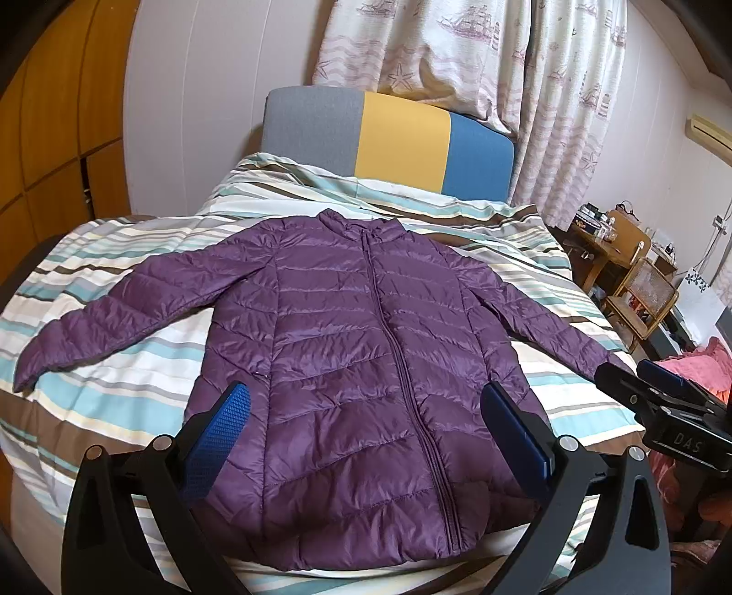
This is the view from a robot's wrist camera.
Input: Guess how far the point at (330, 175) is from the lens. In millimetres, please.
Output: roughly 961 millimetres
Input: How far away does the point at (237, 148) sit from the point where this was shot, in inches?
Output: roughly 45.5 inches
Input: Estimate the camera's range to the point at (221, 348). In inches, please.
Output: roughly 10.7 inches
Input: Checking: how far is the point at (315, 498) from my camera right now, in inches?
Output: roughly 7.3 inches
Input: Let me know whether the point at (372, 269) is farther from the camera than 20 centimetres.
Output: yes
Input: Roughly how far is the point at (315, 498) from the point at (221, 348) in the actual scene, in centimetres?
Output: roughly 18.0 centimetres
